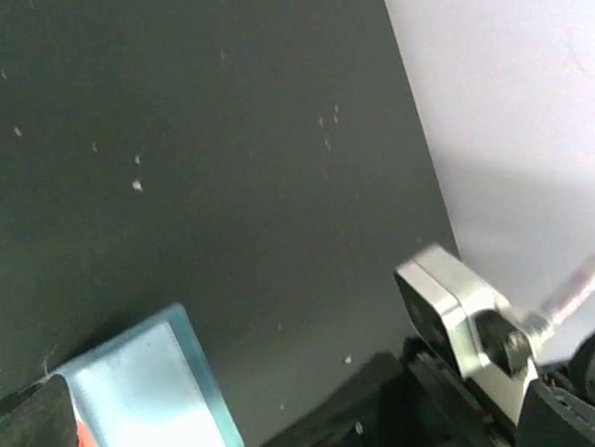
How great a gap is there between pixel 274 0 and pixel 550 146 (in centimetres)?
42.9

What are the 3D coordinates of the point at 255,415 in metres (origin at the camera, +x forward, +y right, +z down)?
(0.396, -0.030, 0.137)

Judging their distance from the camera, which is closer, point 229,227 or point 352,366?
point 229,227

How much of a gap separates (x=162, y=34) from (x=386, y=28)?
1.352 feet

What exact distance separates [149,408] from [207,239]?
127mm

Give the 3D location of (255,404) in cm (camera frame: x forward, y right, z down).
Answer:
(39.8, -3.0, 13.0)

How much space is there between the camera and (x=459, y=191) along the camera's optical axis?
0.82m

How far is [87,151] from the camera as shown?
332 millimetres

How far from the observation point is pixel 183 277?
370 millimetres

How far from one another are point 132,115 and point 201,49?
10.0 cm

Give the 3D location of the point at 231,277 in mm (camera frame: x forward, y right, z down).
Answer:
(406, -48, 40)

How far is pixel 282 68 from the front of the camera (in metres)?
0.52

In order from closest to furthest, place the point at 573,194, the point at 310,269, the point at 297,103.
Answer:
the point at 310,269 → the point at 297,103 → the point at 573,194

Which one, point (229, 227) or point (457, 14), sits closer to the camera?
point (229, 227)

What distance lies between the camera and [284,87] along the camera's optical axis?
51.4 centimetres

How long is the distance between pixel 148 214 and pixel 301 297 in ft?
0.53

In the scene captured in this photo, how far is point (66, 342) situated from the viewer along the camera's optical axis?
296 mm

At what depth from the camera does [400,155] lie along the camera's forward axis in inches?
26.78

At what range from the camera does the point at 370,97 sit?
0.65 m

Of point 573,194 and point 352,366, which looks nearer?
point 352,366

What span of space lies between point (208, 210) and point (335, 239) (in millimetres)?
162

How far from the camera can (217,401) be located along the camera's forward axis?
34.5 centimetres

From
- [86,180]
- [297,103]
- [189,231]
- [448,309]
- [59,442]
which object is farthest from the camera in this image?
[297,103]
